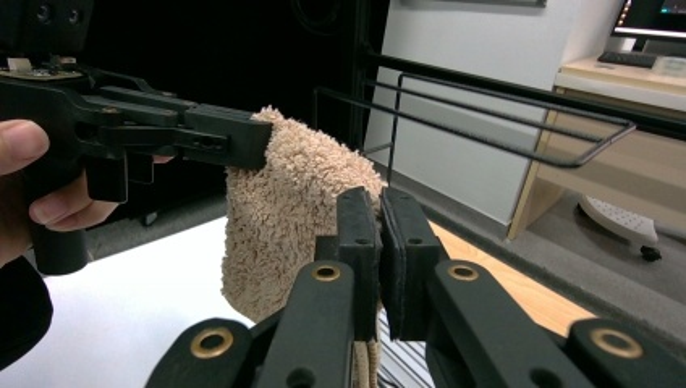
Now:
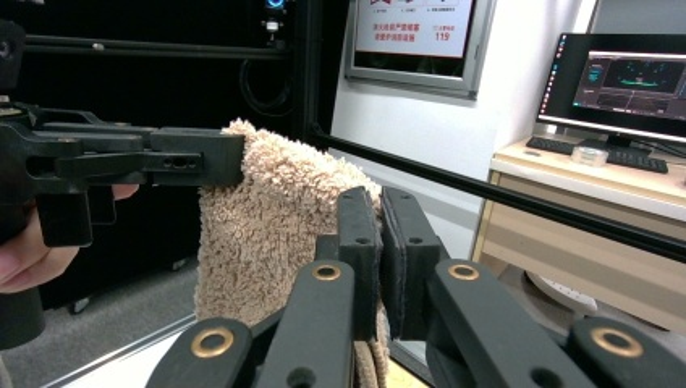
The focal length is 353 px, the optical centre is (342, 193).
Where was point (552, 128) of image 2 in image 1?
[630, 43]
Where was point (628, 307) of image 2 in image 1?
out of view
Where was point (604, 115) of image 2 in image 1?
out of view
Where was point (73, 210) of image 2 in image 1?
moved
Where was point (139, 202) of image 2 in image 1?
hidden
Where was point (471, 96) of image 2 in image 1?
[540, 3]
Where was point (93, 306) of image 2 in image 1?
[161, 220]
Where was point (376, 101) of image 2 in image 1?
[431, 16]
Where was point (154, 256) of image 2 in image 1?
[211, 178]
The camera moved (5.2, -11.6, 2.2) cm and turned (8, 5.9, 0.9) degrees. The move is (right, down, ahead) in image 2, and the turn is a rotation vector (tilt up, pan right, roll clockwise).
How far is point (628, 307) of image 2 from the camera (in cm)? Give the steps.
Same point in image 1: out of view, so can't triangulate
Depth ≈ 113.3 cm
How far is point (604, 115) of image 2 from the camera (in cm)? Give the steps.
Same point in image 1: out of view, so can't triangulate
Depth ≈ 135.6 cm
